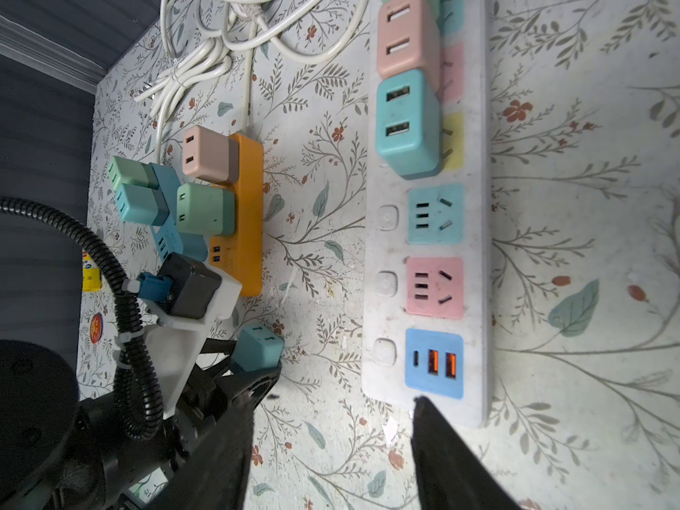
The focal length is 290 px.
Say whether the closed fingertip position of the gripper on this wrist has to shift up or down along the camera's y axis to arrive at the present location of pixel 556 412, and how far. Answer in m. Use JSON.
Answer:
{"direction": "down", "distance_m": 0.035}

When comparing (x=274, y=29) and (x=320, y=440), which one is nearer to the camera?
(x=320, y=440)

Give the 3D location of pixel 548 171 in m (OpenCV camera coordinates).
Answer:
(0.126, -0.047, 0.175)

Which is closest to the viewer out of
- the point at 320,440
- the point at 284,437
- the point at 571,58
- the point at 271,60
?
the point at 571,58

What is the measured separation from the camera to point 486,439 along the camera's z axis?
18.4 cm

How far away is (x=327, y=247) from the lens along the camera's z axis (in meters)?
0.258

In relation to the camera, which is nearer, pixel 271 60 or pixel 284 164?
pixel 284 164

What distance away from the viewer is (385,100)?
0.152m

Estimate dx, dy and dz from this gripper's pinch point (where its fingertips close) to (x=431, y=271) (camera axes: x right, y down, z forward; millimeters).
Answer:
(60, -39, 83)

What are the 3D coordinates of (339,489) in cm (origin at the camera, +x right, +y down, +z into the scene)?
(-0.1, 17.8, 23.7)

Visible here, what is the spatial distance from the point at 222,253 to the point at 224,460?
0.807 ft

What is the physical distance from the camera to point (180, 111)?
1.357ft

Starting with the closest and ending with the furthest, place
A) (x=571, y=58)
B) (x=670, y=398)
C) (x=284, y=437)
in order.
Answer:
(x=670, y=398) < (x=571, y=58) < (x=284, y=437)

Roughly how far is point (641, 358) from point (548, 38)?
0.179 m

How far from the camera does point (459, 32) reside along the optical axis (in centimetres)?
17.8

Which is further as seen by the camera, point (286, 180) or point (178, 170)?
point (178, 170)

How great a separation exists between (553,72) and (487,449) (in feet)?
0.728

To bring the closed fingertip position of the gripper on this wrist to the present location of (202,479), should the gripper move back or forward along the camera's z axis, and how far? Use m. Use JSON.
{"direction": "back", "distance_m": 0.035}

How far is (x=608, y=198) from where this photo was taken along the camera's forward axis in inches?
6.28

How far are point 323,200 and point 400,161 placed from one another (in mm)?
117

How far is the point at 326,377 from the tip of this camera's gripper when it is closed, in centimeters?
16.3

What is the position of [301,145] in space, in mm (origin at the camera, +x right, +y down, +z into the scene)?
(-40, -103, 283)

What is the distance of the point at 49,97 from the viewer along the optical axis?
0.583m

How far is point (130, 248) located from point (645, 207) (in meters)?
0.602

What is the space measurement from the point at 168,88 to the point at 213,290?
0.344 metres

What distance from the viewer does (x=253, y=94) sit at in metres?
0.328

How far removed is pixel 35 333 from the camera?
21.37 inches
